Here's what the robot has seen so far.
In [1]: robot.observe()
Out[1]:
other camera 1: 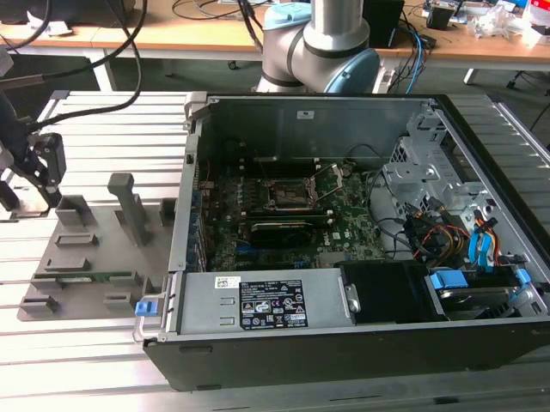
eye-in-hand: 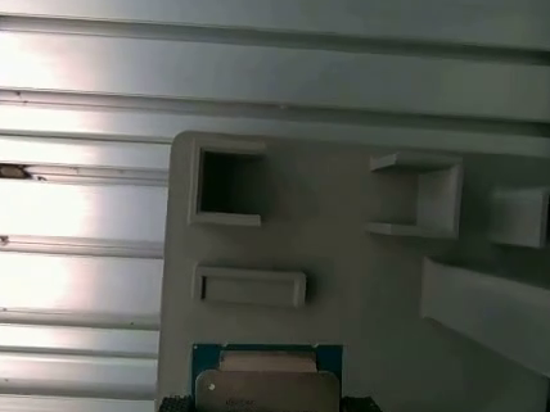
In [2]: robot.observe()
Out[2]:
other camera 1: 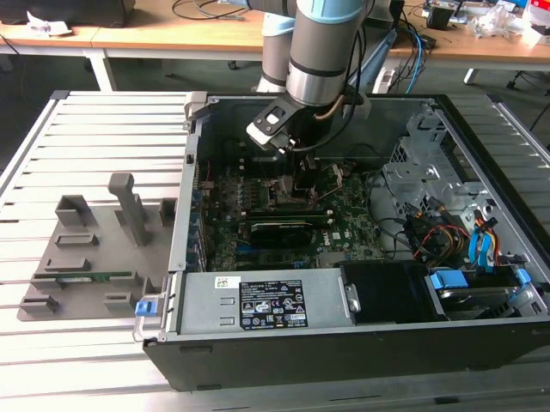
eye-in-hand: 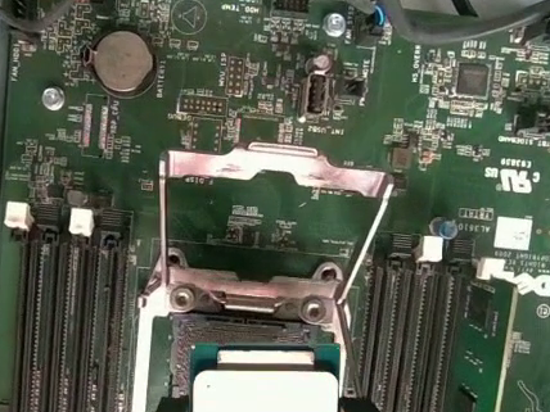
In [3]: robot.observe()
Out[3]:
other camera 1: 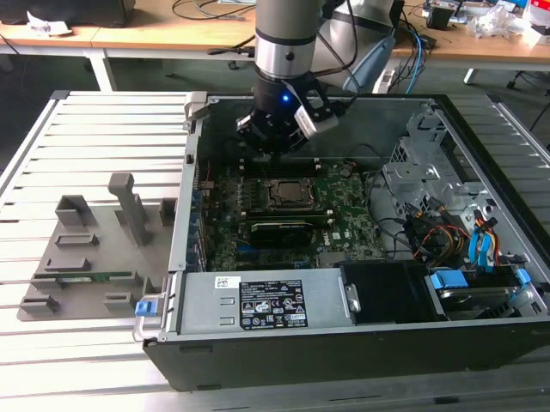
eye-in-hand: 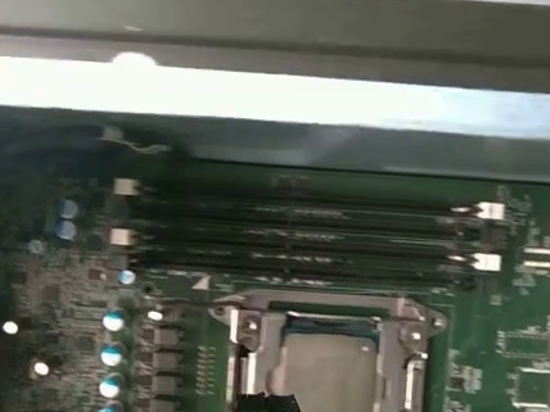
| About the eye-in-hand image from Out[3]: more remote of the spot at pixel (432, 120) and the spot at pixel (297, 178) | The spot at pixel (297, 178) |
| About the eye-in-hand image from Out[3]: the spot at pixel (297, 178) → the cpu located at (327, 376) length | 8.6 centimetres |
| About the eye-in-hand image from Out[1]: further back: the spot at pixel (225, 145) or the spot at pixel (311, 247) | The spot at pixel (311, 247) |
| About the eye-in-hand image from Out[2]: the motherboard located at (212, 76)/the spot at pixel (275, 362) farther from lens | The motherboard located at (212, 76) |
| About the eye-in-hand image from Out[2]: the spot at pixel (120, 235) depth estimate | 16.9 centimetres |
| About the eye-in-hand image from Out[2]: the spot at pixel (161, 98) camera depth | 17.8 centimetres |
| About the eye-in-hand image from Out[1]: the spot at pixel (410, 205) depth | 28.1 centimetres |
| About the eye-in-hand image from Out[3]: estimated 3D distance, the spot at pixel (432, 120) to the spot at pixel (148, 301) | 17.3 centimetres |
